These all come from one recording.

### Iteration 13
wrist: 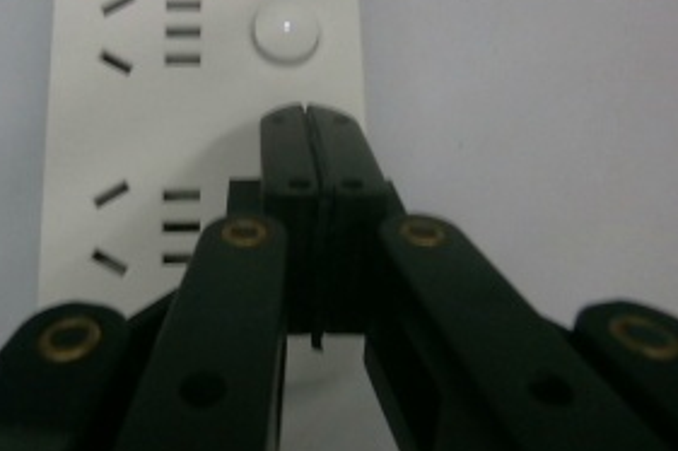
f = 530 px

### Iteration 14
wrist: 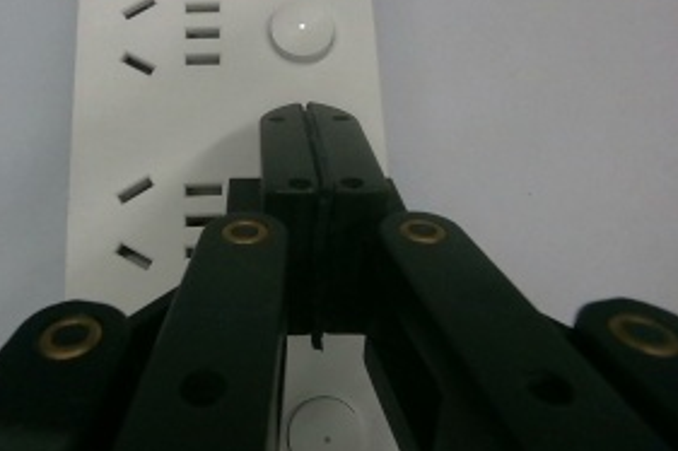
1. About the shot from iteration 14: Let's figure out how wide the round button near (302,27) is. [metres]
I'd estimate 0.015 m.
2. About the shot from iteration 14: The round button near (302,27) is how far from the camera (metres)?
Roughly 0.119 m.
